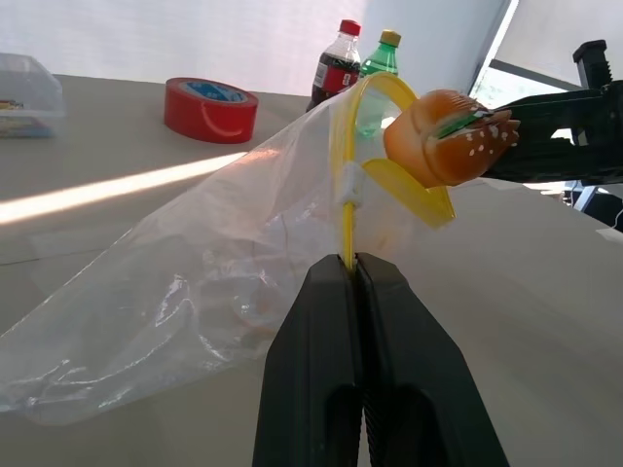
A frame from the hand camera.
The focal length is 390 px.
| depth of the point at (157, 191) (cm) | 32.9 |
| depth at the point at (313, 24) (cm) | 93.5 |
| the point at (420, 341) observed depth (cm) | 6.5 |
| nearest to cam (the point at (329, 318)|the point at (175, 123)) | point at (329, 318) |
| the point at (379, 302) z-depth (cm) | 7.2 |
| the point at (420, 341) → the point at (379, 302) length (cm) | 1.1 |
